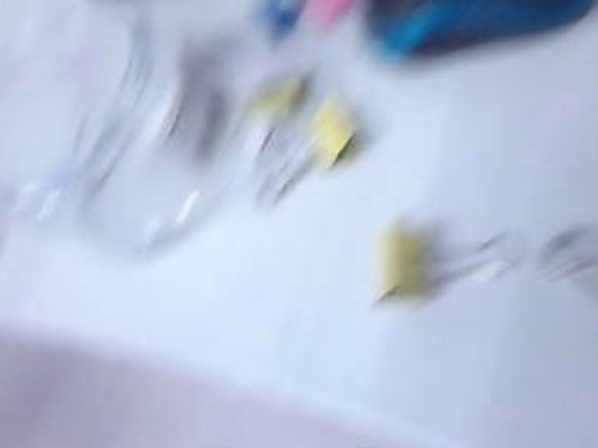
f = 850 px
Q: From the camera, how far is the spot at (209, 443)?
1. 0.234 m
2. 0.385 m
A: 2
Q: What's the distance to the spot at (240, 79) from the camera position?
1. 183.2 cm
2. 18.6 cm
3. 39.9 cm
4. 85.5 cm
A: 3
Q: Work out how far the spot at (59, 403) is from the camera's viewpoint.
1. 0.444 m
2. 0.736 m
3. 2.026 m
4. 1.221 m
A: 1
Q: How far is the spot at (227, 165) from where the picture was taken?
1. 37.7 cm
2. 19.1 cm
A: 1
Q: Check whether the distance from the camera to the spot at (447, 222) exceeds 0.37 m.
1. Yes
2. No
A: 2
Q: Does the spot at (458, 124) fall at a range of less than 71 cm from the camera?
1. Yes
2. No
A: 1
